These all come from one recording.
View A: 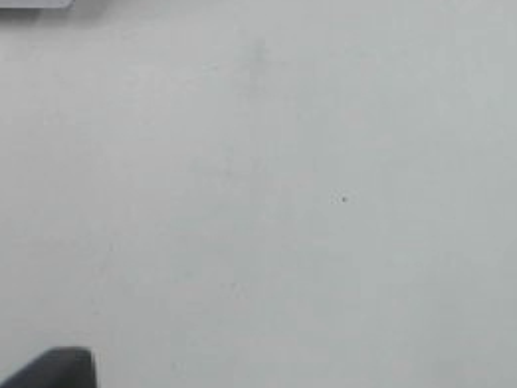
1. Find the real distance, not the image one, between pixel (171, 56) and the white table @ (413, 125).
129 mm.
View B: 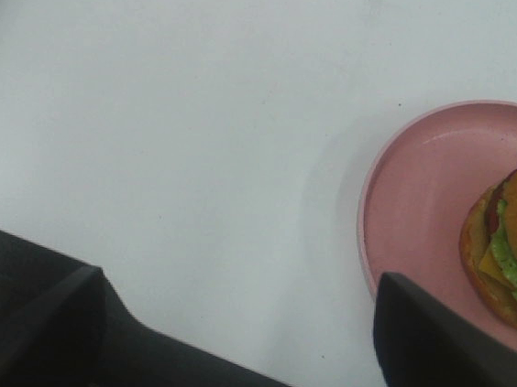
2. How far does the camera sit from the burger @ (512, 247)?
272 mm.
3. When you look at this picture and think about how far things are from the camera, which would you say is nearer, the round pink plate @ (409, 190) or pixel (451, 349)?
Pixel (451, 349).
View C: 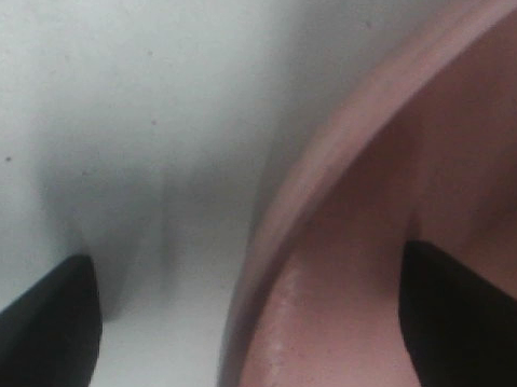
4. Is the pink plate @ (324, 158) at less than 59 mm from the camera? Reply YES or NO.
NO.
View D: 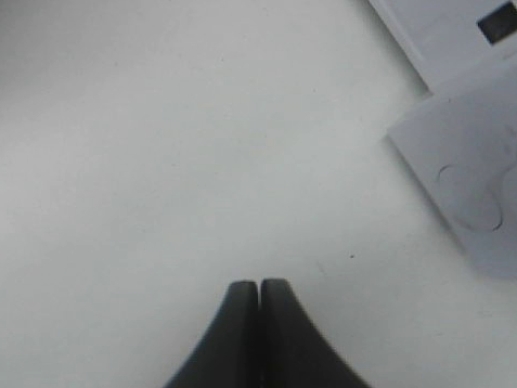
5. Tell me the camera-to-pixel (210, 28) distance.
274 mm.
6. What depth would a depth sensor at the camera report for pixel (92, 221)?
252 mm.
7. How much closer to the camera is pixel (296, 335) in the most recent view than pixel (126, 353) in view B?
211 mm.
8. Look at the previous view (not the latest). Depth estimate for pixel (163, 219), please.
108 mm.
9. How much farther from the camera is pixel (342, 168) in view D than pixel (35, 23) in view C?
199 mm.
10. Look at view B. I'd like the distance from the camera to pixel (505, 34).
395 mm.
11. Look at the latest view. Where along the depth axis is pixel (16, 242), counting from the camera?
243 mm.
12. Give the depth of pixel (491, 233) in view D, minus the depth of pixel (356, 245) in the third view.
120 mm.
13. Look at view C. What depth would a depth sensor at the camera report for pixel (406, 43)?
100 mm.
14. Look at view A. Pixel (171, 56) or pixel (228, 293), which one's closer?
Pixel (228, 293).
